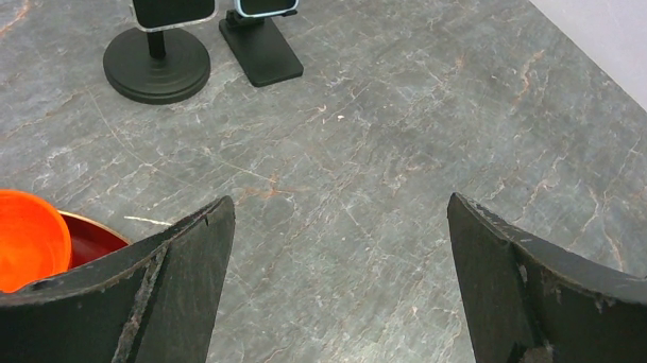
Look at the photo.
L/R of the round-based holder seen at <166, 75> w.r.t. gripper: Left.
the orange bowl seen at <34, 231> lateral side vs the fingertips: Left.
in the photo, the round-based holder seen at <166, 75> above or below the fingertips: Above.
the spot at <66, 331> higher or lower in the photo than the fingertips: Lower.
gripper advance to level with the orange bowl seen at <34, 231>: 7.8 cm.
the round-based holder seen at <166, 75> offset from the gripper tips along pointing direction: 27.6 cm.
